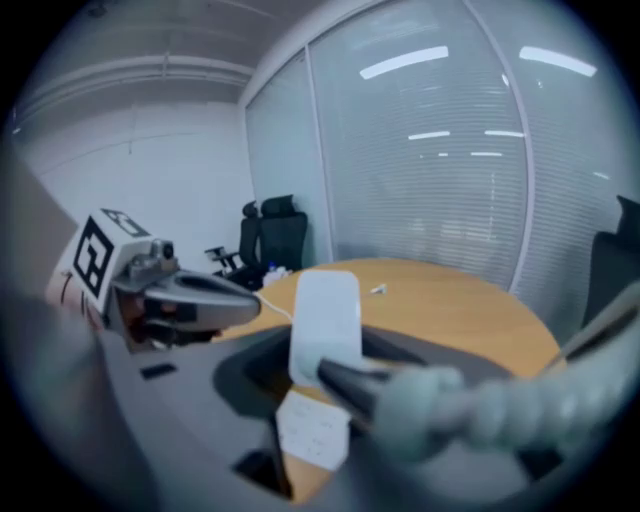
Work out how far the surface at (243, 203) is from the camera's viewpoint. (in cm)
Roughly 170.5 cm.

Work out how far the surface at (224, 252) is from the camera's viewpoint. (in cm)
Roughly 163.5 cm.

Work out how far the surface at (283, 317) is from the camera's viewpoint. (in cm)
Roughly 41.0 cm.

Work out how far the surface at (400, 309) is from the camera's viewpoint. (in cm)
Roughly 39.8 cm.

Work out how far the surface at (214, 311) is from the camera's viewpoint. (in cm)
Roughly 11.6 cm.

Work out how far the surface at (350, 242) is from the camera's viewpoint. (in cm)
Roughly 96.0 cm.

